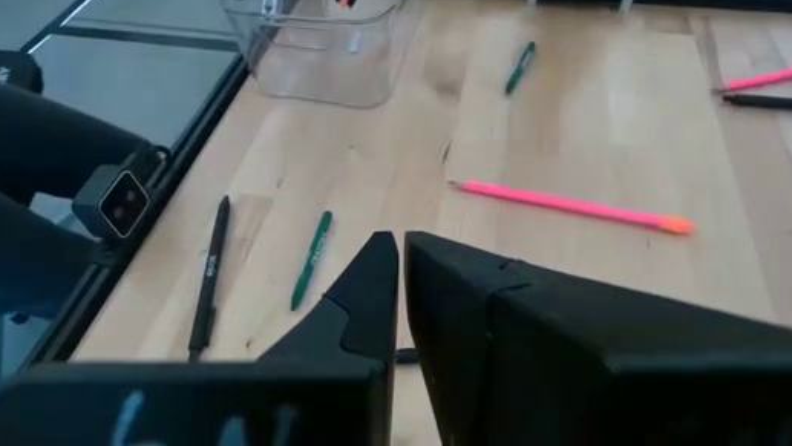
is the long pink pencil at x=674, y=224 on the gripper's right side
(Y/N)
Y
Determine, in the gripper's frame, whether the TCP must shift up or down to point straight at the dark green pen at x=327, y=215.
down
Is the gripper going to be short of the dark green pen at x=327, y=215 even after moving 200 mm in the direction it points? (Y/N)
Y
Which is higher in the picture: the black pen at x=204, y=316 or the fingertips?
the fingertips
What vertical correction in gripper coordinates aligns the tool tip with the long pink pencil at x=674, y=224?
120 mm down
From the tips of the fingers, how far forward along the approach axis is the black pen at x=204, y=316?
about 207 mm
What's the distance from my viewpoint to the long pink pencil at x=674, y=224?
about 387 mm
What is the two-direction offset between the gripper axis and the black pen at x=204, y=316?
125 mm to the left; 172 mm down
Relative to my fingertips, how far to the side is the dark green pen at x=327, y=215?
39 mm to the left
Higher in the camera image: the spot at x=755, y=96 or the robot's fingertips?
the spot at x=755, y=96
